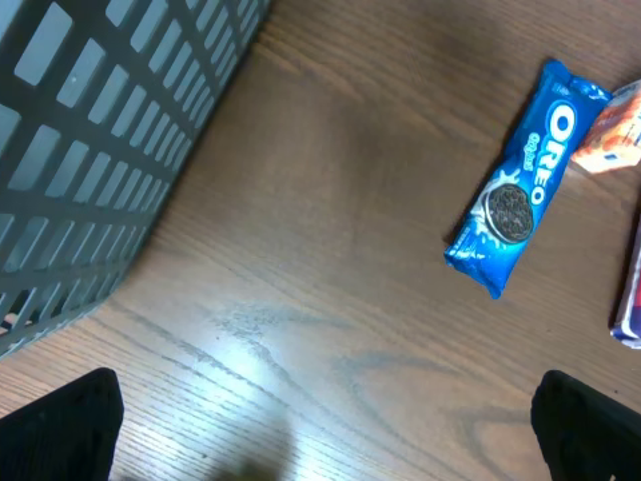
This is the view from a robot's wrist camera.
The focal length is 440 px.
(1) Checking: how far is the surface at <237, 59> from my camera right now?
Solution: 34.5cm.
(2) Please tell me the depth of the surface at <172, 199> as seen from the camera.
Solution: 37.1cm.
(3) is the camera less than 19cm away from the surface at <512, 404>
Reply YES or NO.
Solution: NO.
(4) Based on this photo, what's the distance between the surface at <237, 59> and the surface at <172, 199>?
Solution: 12.7cm.
